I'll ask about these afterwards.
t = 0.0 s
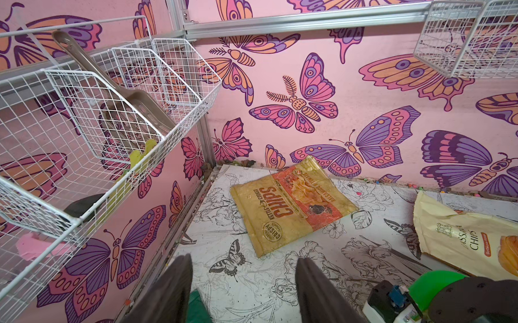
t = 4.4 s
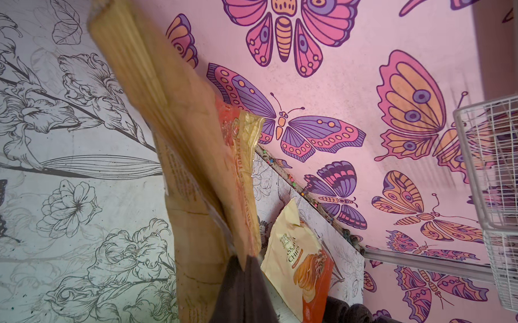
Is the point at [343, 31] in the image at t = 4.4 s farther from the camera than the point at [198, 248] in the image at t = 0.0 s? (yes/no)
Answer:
no
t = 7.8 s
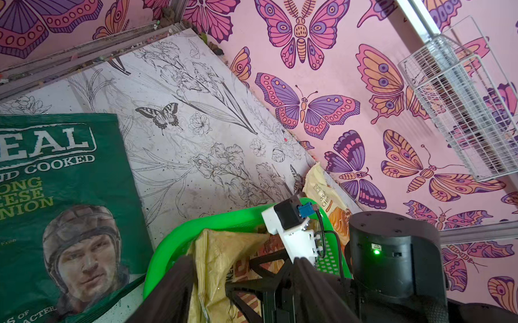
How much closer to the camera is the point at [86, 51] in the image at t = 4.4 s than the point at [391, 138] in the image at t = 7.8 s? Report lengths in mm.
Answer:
375
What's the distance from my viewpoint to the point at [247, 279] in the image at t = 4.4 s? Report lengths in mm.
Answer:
77
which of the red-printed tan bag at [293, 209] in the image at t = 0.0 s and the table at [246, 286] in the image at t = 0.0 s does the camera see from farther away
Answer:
red-printed tan bag
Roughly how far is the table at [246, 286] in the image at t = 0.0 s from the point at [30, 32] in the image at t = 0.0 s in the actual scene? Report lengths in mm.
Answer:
482
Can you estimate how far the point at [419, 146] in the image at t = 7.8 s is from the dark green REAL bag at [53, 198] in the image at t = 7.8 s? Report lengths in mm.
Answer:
840
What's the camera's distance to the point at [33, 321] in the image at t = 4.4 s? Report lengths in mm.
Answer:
187
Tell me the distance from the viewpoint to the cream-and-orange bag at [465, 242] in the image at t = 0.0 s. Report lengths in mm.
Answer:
433
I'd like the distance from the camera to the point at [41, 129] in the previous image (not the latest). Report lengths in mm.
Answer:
208
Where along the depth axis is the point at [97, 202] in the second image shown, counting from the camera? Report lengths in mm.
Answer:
237
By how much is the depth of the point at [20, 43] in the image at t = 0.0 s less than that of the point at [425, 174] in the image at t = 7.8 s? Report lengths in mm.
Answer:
458
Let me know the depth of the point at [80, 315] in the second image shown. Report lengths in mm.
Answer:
213
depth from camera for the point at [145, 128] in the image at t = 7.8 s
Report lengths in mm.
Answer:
344
